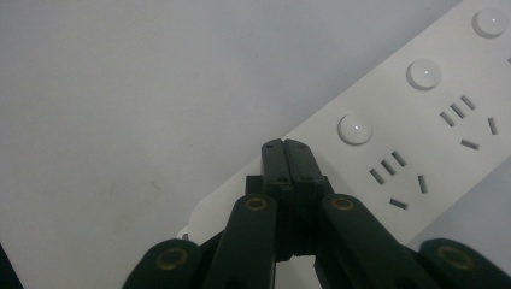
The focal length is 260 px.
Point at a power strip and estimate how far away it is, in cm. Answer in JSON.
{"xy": [406, 139], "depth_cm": 11.7}
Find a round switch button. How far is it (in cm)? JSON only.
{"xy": [353, 129], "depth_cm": 11.8}
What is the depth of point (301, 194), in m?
0.074
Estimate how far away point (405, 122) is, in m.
0.119
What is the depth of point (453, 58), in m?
0.124
